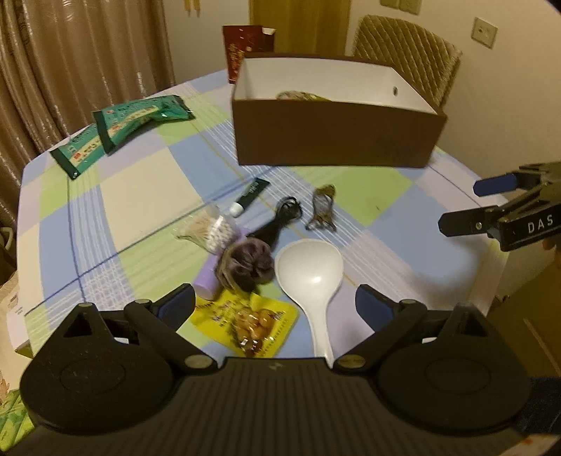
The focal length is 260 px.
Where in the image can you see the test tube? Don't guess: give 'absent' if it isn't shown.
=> absent
Calculate the distance from pixel <171, 59> to pixel <358, 250>. I need it in centimeters. Just the number.
=> 138.4
What's the z-distance of pixel <361, 8> from the camera? I need it in centimeters. Just the number.
=> 68.7
